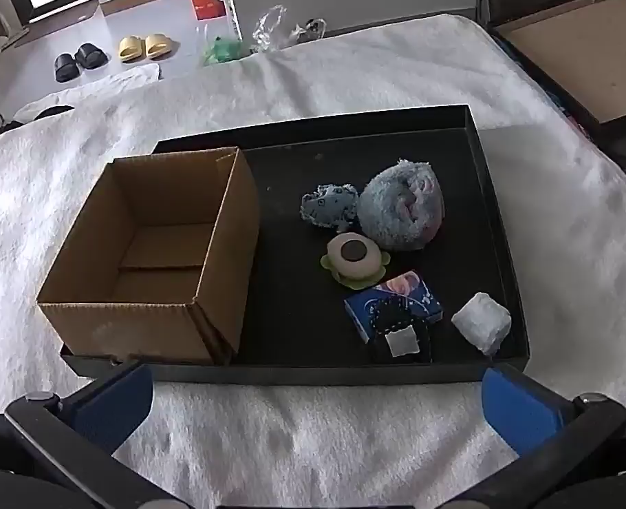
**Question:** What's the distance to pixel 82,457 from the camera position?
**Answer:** Its depth is about 2.7 inches.

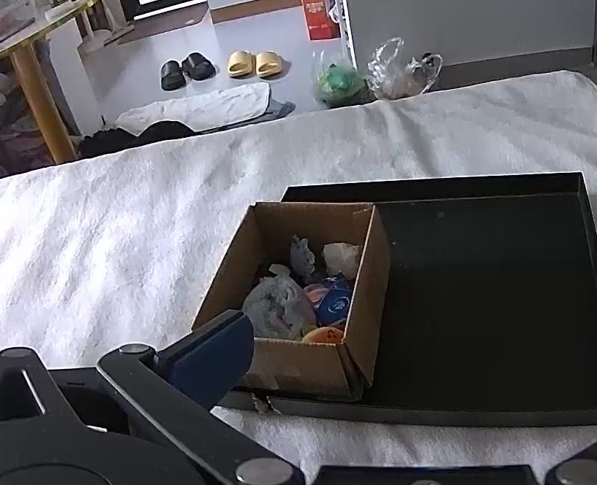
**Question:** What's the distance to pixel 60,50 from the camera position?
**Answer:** Its depth is about 70.9 inches.

